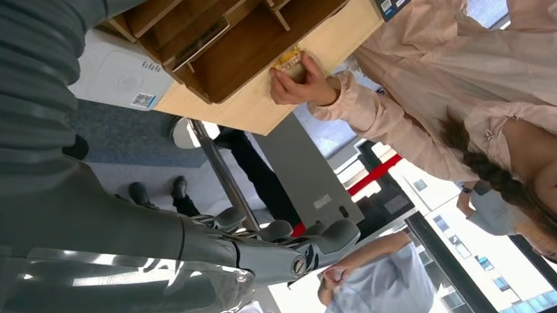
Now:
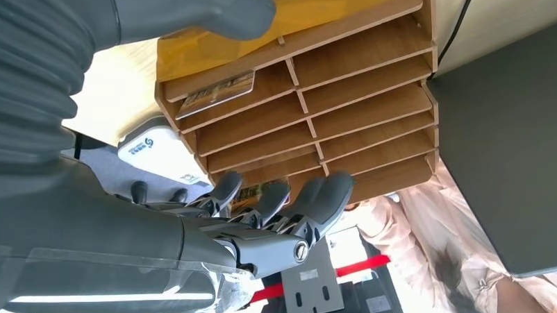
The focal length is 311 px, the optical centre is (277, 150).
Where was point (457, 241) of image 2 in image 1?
[453, 103]
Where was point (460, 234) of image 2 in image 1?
[454, 96]
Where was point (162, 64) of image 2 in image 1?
out of view
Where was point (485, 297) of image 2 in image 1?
[495, 146]
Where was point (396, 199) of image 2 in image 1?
[379, 87]
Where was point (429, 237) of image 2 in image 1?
[425, 111]
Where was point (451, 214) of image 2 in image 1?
[439, 80]
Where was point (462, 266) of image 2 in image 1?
[466, 125]
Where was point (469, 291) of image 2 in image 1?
[479, 147]
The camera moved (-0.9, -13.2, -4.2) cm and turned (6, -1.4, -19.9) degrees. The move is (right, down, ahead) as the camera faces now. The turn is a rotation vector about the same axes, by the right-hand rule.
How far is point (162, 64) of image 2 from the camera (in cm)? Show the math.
Same point in image 1: out of view, so can't triangulate
Depth by eye: about 28.3 cm
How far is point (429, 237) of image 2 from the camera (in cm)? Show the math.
Same point in image 1: (425, 111)
Lens distortion: small
With the camera's turn undone = (425, 111) rotated by (-6, 1.4, 19.9) degrees = (433, 197)
Shift in y = 197 - 237 = -40 px
Pixels from centre = 197 - 150 = 47 px
Depth = (focal length * move down - pixels from centre * move ahead) / shift = (311 * (-13.2) - 47 * (-4.2)) / (-40) = (-4105.2 - (-197.4)) / (-40) = -3907.8 / (-40) = 97.7 cm
